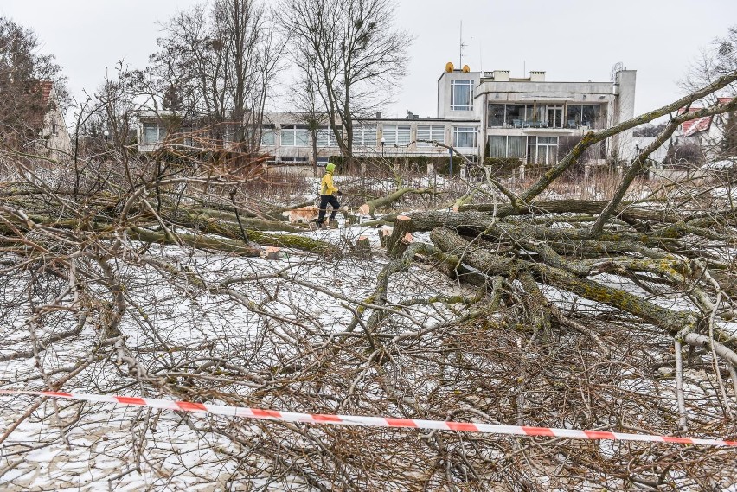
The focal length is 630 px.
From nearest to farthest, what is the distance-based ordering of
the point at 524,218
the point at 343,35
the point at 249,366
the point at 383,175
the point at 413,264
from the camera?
the point at 249,366 < the point at 413,264 < the point at 524,218 < the point at 383,175 < the point at 343,35

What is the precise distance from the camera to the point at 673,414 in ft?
10.7

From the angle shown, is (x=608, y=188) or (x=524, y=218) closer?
(x=524, y=218)

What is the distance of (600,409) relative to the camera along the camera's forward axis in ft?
11.1

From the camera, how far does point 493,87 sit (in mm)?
38250

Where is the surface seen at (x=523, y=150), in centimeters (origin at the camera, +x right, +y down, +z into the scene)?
(956, -591, 3869)

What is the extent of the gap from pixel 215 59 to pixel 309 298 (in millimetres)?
17838

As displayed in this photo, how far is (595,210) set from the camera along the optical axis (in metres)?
8.11

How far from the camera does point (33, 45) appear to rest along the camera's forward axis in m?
20.5

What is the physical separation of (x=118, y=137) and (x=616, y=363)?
3.90m

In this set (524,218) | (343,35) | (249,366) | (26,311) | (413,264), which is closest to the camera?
(249,366)

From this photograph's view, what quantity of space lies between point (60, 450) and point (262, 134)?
61.3ft

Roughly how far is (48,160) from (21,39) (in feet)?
48.7

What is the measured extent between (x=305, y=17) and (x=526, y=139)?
1743cm

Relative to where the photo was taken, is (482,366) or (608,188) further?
(608,188)

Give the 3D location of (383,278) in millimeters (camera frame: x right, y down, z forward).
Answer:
(130, 281, 5383)

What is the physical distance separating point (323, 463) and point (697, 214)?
5243 mm

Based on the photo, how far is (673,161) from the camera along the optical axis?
24.7ft

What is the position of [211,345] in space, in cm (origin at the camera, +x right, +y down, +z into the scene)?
(-91, 58, 364)

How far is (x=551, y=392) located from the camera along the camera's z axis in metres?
3.56

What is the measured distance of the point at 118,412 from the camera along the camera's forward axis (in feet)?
11.8

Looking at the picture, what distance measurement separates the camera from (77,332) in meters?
4.38

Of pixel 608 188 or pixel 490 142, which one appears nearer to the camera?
pixel 608 188
